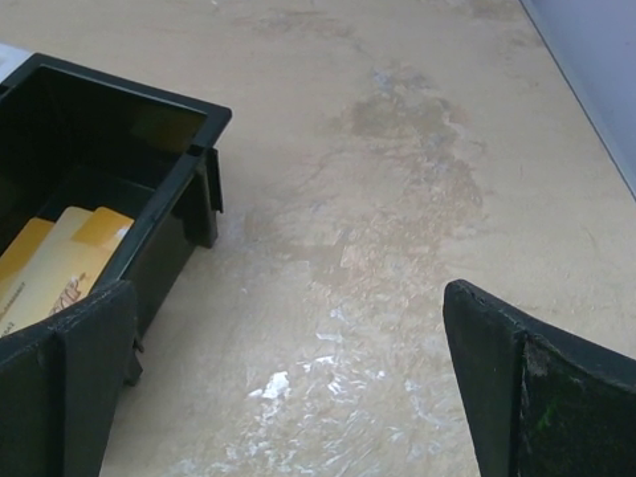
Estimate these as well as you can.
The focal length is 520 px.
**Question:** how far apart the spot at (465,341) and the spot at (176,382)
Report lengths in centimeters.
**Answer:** It's about 17.2 centimeters.

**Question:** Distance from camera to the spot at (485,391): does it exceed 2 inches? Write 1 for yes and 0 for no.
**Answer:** 1

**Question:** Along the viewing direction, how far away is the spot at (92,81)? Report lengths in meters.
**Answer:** Around 0.266 meters.

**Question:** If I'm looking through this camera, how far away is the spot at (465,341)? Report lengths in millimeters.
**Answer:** It's roughly 134 millimeters from the lens.

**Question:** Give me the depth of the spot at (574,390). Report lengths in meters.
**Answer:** Maybe 0.083 meters.

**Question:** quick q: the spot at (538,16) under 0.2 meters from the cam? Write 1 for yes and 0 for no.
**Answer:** 0

